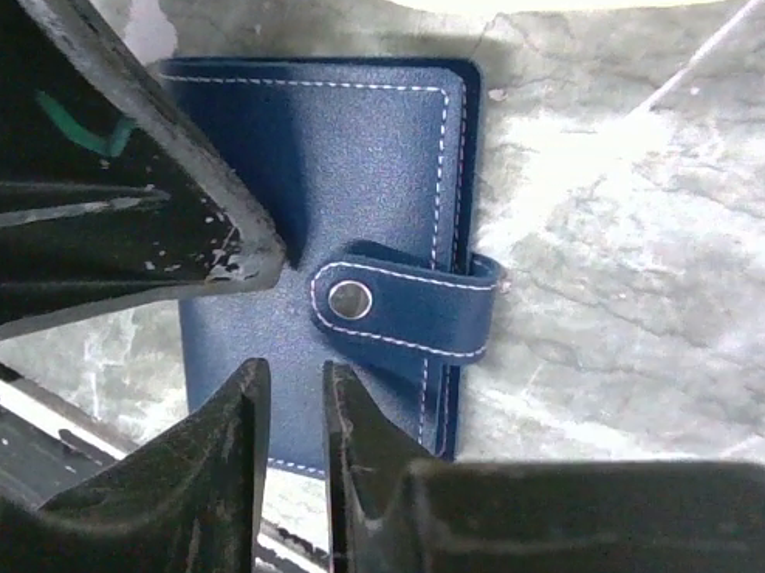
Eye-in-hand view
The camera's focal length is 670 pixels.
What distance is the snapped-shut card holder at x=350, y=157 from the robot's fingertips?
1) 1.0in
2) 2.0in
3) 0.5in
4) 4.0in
2

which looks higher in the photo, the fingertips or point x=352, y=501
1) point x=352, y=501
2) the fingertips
2

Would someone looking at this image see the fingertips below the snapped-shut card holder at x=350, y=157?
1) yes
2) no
1

